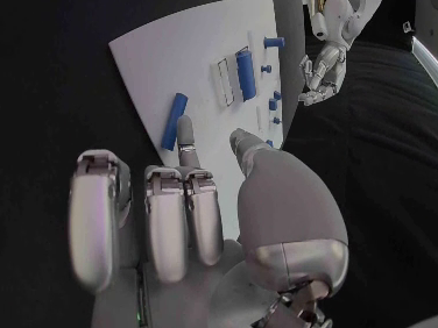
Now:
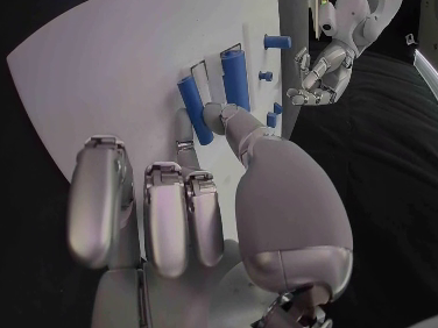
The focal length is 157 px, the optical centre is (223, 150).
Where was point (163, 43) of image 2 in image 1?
[200, 48]
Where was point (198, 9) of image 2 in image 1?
[219, 24]
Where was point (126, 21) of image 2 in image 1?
[179, 33]
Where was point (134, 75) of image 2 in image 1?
[185, 67]
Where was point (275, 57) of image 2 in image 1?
[273, 54]
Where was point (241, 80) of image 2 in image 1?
[249, 72]
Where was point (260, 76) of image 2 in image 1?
[262, 69]
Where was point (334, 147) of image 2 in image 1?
[334, 134]
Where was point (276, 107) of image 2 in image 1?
[276, 94]
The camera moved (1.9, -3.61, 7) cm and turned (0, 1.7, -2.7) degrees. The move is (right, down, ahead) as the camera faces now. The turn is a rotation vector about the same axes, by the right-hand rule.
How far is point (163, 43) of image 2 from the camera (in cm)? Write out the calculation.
In image 1: (200, 48)
Lens distortion: too large to triangulate
Estimated depth ~ 11.1 cm
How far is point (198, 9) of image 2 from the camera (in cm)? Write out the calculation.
In image 1: (219, 24)
Lens distortion: too large to triangulate
Estimated depth ~ 12.8 cm
